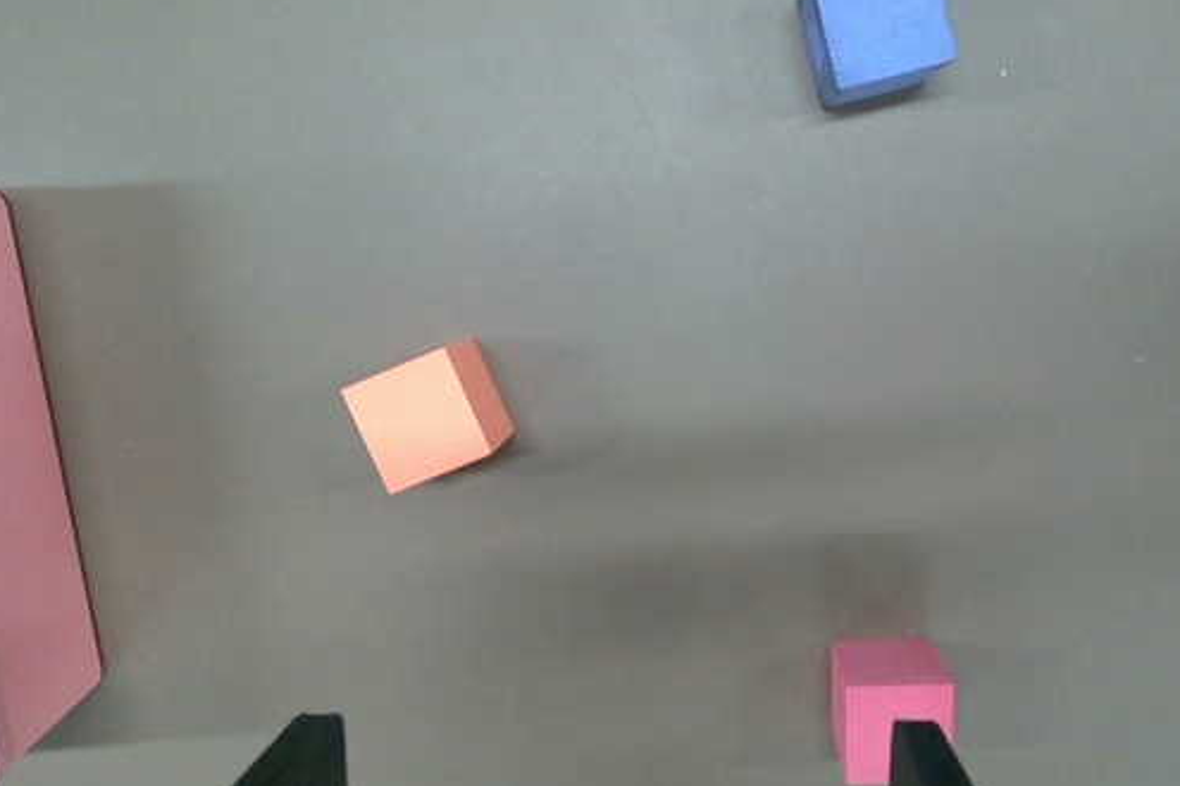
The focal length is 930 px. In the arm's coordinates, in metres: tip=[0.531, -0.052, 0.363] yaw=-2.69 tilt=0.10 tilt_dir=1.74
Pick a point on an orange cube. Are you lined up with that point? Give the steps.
Orange cube: pixel (430, 418)
Spot straight below the gripper: (680, 379)
Error right in the picture ≈ -0.127 m
Error up in the picture ≈ -0.007 m
Picture right, in the arm's axes = (cos(yaw), sin(yaw)) = (cos(-2.69), sin(-2.69)) = (-0.900, -0.436)
Picture up, in the arm's axes = (-sin(yaw), cos(yaw)) = (0.436, -0.900)
Move = error right * picture right + error up * picture up = -0.127 * (-0.900, -0.436) + (-0.007) * (0.436, -0.900) = (0.111, 0.062) m
Goal = tip + move = (0.531, -0.052) + (0.111, 0.062) = (0.642, 0.010) m
Distance to move = sqrt(0.111^2 + 0.062^2) = 0.127 m
Lined up (within 0.02 m)? 0.127 >= 0.02, so no
